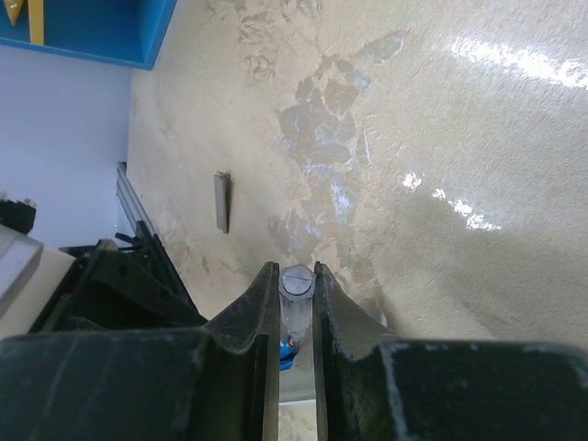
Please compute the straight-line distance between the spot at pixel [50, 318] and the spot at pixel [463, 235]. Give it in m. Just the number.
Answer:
0.212
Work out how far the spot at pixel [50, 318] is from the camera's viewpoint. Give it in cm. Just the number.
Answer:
18.8
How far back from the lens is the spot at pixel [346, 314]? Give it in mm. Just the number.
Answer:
89
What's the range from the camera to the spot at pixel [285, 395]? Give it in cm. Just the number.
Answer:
23.2
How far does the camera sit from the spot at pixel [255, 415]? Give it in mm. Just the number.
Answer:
66
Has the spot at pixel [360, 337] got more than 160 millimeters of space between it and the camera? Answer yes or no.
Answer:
no
